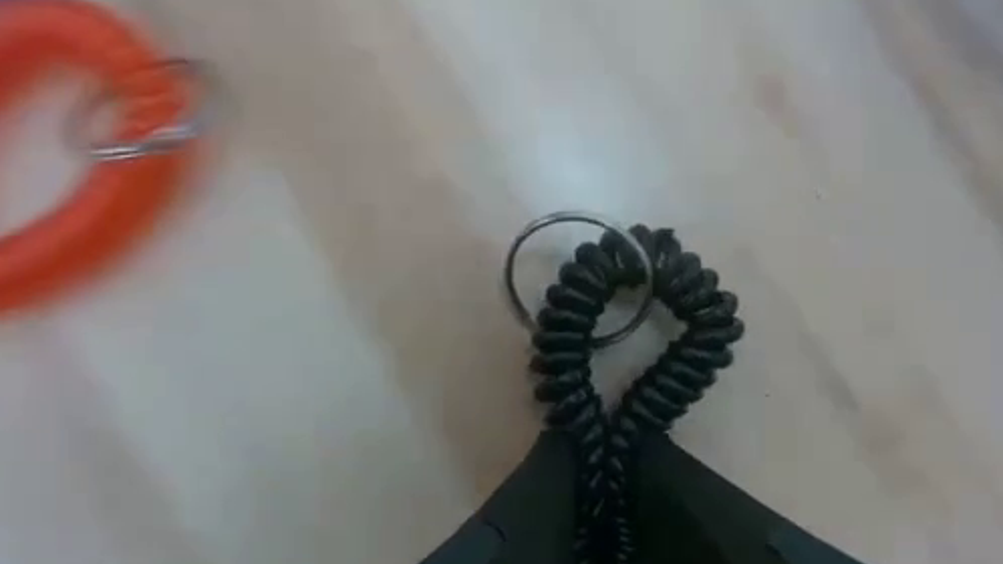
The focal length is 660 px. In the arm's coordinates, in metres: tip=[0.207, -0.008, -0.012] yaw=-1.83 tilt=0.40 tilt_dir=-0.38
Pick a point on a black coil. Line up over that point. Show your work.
Black coil: pixel (605, 434)
Going straight down, the gripper lands at: (605, 455)
Offset right in the picture ≈ 0.000 m
Offset up in the picture ≈ 0.004 m
Picture right, in the arm's axes = (cos(yaw), sin(yaw)) = (cos(-1.83), sin(-1.83)) = (-0.256, -0.967)
Picture up, in the arm's axes = (-sin(yaw), cos(yaw)) = (0.967, -0.256)
Move = offset right × picture right + offset up × picture up = 0.000 × (-0.256, -0.967) + 0.004 × (0.967, -0.256) = (0.004, -0.001) m
New position = tip + move = (0.207, -0.008) + (0.004, -0.001) = (0.211, -0.009) m
Distance to move = √(0.004² + (-0.001)²) = 0.004 m
Lined up to begin with (within 0.02 m)? 0.004 < 0.02, so yes
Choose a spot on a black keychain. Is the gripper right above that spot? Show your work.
Black keychain: pixel (613, 520)
Going straight down, the gripper lands at: (605, 455)
Offset right in the picture ≈ 0.001 m
Offset up in the picture ≈ -0.010 m
Picture right, in the arm's axes = (cos(yaw), sin(yaw)) = (cos(-1.83), sin(-1.83)) = (-0.256, -0.967)
Picture up, in the arm's axes = (-sin(yaw), cos(yaw)) = (0.967, -0.256)
Move = offset right × picture right + offset up × picture up = 0.001 × (-0.256, -0.967) + (-0.010) × (0.967, -0.256) = (-0.010, 0.002) m
New position = tip + move = (0.207, -0.008) + (-0.010, 0.002) = (0.197, -0.006) m
Distance to move = √((-0.010)² + 0.002²) = 0.010 m
Lined up (within 0.02 m)? 0.010 < 0.02, so yes
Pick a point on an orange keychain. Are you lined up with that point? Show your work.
Orange keychain: pixel (41, 31)
Going straight down, the gripper lands at: (605, 455)
Offset right in the picture ≈ -0.093 m
Offset up in the picture ≈ 0.070 m
Picture right, in the arm's axes = (cos(yaw), sin(yaw)) = (cos(-1.83), sin(-1.83)) = (-0.256, -0.967)
Picture up, in the arm's axes = (-sin(yaw), cos(yaw)) = (0.967, -0.256)
Move = offset right × picture right + offset up × picture up = -0.093 × (-0.256, -0.967) + 0.070 × (0.967, -0.256) = (0.091, 0.072) m
New position = tip + move = (0.207, -0.008) + (0.091, 0.072) = (0.298, 0.064) m
Distance to move = √(0.091² + 0.072²) = 0.116 m
Lined up (within 0.02 m)? 0.116 ≥ 0.02, so no
